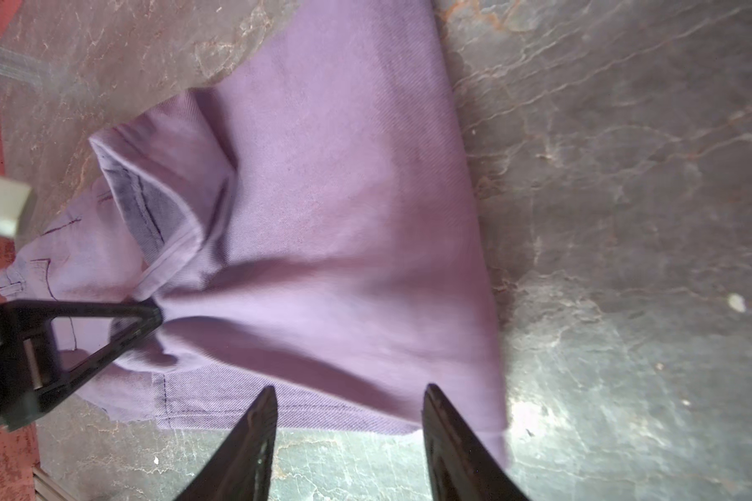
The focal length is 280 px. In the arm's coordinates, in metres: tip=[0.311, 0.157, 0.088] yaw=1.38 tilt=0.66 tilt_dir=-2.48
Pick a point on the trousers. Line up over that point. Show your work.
Trousers: at (341, 217)
Where the gripper would land: (416, 334)
Error right in the image ≈ -0.032 m
Error up in the image ≈ 0.062 m
Image right, in the arm's axes = (cos(yaw), sin(yaw)) = (cos(1.38), sin(1.38)) = (0.190, 0.982)
Image up, in the arm's axes = (-sin(yaw), cos(yaw)) = (-0.982, 0.190)
Move = error right × image right + error up × image up = -0.032 × (0.190, 0.982) + 0.062 × (-0.982, 0.190) = (-0.067, -0.020) m
Goal = tip + move = (0.311, 0.157) + (-0.067, -0.020) = (0.244, 0.137) m
Length of the move = √((-0.067)² + (-0.020)²) = 0.070 m
Lined up before moving (within 0.02 m)? 0.070 ≥ 0.02, so no
